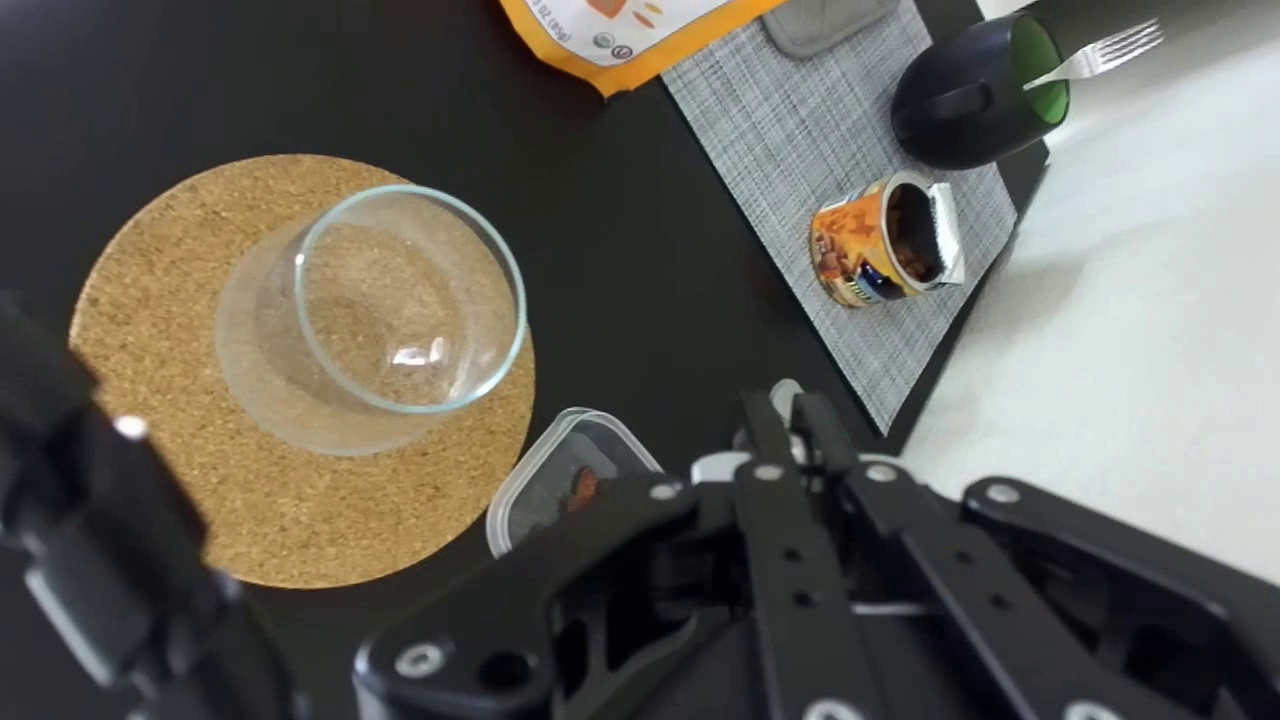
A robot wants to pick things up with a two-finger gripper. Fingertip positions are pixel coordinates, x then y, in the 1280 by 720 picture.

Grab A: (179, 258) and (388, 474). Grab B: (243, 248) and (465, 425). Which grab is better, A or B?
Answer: B

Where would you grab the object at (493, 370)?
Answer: [[322, 190], [457, 428]]

